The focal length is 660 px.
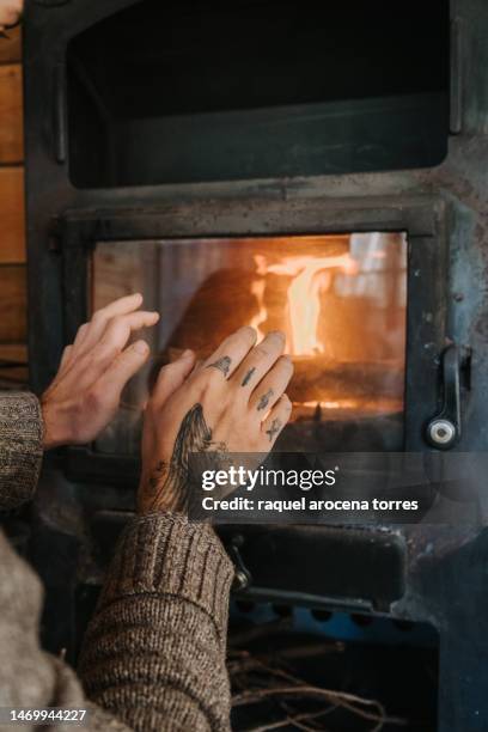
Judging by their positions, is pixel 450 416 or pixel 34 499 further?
pixel 34 499

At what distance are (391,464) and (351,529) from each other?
98 millimetres

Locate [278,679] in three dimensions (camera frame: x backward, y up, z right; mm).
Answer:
(-1087, -514, 56)

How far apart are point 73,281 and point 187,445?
409mm

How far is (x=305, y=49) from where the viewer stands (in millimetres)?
1013

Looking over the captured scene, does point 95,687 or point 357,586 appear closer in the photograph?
point 95,687

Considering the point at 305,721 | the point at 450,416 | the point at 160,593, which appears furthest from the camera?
the point at 305,721

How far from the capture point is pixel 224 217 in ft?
2.92

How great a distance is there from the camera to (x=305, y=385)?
2.96ft

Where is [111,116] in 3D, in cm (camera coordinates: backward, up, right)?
(-114, 43, -23)

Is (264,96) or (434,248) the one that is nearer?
(434,248)

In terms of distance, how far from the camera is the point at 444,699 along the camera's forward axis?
84 centimetres

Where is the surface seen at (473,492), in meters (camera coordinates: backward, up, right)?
(-0.82, -0.16, 0.28)

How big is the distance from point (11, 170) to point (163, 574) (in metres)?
0.88

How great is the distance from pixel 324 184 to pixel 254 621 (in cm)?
78

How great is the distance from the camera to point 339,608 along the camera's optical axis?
0.87 metres

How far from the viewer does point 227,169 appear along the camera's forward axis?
1140mm

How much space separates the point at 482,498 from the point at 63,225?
67 centimetres

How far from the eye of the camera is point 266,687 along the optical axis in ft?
3.50

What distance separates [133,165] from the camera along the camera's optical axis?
45.9 inches

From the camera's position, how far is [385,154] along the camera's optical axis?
3.47ft

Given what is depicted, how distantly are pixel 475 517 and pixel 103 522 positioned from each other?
1.63 ft

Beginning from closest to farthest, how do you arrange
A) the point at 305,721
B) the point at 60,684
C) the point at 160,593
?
the point at 60,684 < the point at 160,593 < the point at 305,721
